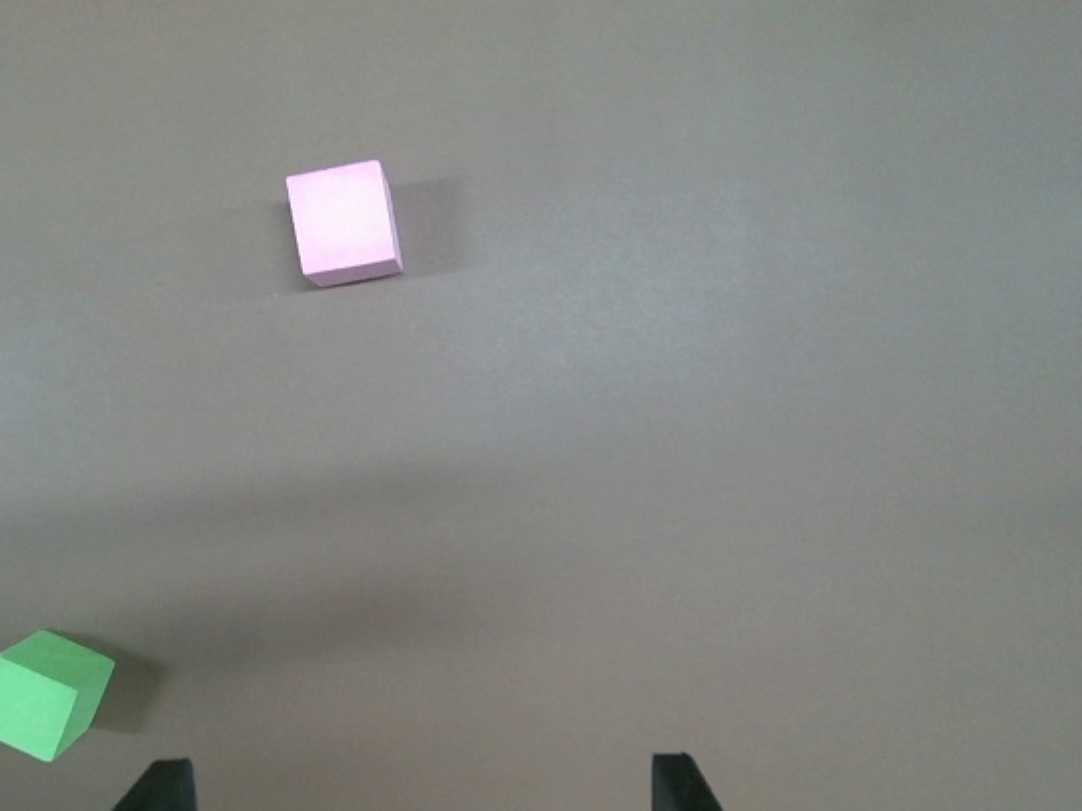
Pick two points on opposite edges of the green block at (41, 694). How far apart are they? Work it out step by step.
Physical size ≈ 7.9 cm
Edge pixels: (18, 747), (66, 639)
Apparent size = √((66 − 18)² + (747 − 639)²) = 118 px
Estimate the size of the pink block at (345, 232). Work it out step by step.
Physical size ≈ 7.1 cm
Edge pixels: (334, 169), (354, 281)
Apparent size = √((354 − 334)² + (281 − 169)²) = 114 px
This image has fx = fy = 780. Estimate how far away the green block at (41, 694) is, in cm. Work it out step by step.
Distance from the camera = focal length × physical size / apparent size = 780 × 7.9 / 118 = 52.2 cm
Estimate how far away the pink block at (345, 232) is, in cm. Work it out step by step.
Distance from the camera = focal length × physical size / apparent size = 780 × 7.1 / 114 = 48.6 cm
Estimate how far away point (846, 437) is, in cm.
55.7
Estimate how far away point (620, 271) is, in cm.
54.2
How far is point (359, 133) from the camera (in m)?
0.531
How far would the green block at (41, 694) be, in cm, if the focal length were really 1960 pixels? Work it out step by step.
Distance from the camera = focal length × physical size / apparent size = 1960 × 7.9 / 118 = 131.2 cm
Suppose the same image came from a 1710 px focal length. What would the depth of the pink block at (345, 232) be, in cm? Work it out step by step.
Distance from the camera = focal length × physical size / apparent size = 1710 × 7.1 / 114 = 106.5 cm
